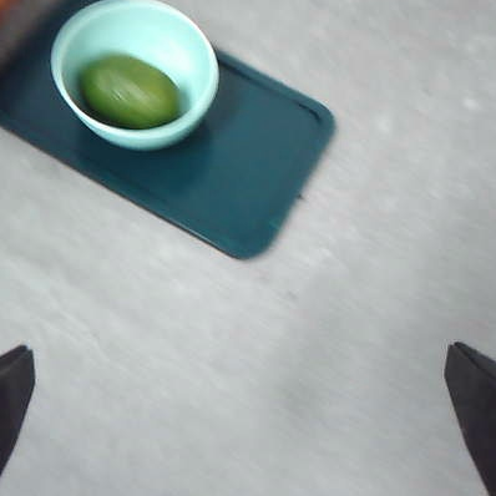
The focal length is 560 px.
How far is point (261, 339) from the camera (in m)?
0.423
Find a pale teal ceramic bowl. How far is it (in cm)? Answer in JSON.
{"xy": [192, 69], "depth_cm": 45.7}
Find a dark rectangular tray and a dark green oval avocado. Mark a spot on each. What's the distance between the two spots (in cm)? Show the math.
Dark rectangular tray: at (242, 180), depth ≈ 46.7 cm
Dark green oval avocado: at (128, 92), depth ≈ 42.5 cm
Offset in the image plane ≈ 10.6 cm
Depth offset = 46.7 − 42.5 = 4.2 cm
Straight-line distance = √(offset in the image plane² + depth offset²) = √(10.6² + 4.2²) = 11.4 cm
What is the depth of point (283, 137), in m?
0.486
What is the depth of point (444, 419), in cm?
41.7
